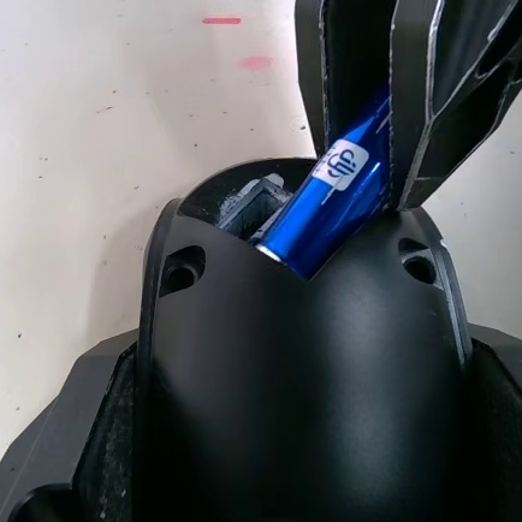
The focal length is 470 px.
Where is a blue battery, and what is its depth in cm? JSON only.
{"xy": [343, 191], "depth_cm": 8.5}
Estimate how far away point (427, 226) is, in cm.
9.0
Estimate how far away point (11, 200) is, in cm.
12.5
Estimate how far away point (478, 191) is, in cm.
12.2
